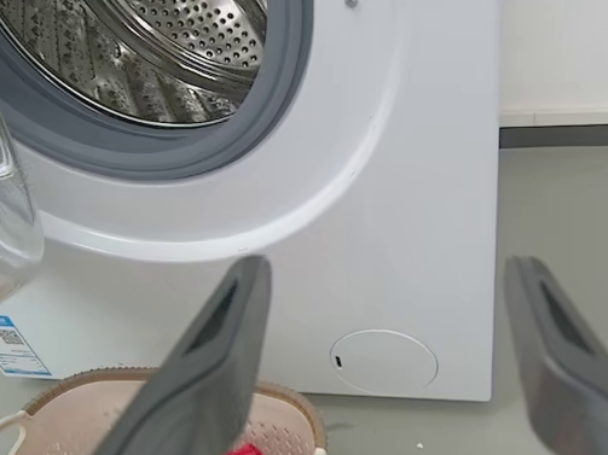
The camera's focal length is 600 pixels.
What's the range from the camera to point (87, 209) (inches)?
approx. 23.7in

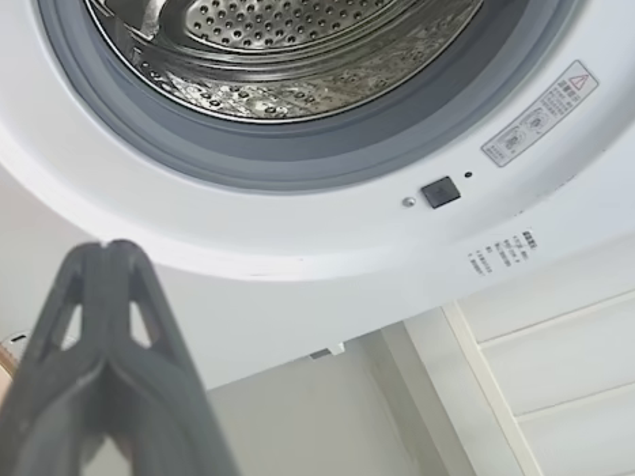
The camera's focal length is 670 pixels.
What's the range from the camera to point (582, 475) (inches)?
approx. 81.7in

